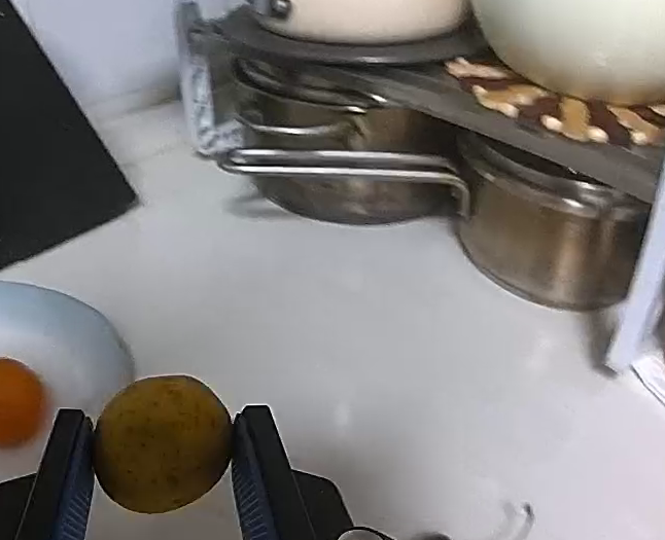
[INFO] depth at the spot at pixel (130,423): 0.109m
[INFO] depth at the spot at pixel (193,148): 0.587m
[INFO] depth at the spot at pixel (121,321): 0.385m
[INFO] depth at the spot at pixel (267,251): 0.453m
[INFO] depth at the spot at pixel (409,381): 0.354m
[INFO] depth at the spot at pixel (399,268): 0.438m
